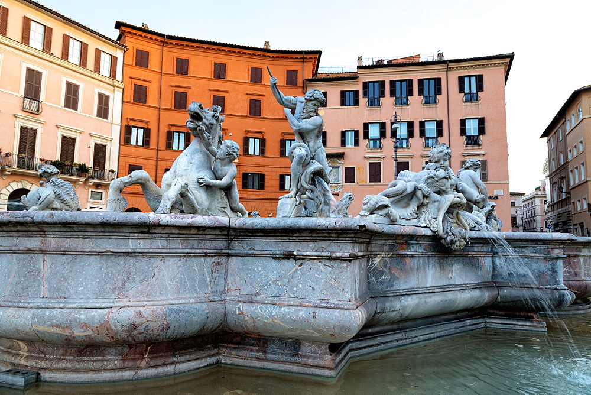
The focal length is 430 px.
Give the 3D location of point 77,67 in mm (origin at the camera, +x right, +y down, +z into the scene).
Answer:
(-14123, -8413, 27672)

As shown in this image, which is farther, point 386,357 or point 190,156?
point 190,156

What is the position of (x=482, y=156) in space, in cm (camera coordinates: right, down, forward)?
(1377, -302, 3142)

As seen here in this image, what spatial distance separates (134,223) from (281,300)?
1.23 meters

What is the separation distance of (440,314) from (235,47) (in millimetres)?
31564

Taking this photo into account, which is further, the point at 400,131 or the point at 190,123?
the point at 400,131

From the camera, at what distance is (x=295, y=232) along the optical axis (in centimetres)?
327

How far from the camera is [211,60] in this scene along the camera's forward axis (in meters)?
32.7

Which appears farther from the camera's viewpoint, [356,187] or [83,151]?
[356,187]

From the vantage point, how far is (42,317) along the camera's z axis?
292cm

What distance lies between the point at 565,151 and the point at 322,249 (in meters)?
48.7

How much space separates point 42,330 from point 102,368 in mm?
479

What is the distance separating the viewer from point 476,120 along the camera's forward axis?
32.2 metres

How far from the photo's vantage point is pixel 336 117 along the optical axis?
3375 cm

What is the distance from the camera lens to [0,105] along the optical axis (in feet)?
79.4

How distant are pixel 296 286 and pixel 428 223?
82.0 inches

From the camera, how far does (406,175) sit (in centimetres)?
522

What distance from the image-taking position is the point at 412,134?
32.8 m

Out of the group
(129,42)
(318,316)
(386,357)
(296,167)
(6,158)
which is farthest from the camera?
(129,42)

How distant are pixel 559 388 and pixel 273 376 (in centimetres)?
211

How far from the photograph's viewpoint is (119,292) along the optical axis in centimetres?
306

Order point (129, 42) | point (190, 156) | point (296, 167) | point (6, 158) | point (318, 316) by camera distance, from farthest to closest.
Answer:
point (129, 42), point (6, 158), point (296, 167), point (190, 156), point (318, 316)

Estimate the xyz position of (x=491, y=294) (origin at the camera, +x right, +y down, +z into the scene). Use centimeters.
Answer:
(237, 117, 516)
